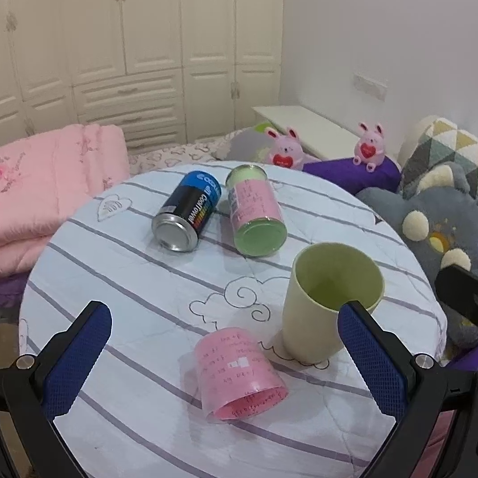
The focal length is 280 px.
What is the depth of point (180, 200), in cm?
34.2
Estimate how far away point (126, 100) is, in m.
1.696
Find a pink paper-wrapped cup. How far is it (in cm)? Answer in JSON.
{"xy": [240, 384], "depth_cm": 16.8}
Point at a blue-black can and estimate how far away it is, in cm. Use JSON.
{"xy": [180, 221], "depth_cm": 32.3}
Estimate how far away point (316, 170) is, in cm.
79.7
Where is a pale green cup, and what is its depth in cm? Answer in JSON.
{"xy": [331, 276], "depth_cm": 23.0}
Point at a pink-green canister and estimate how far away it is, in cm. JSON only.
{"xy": [257, 219], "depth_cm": 31.2}
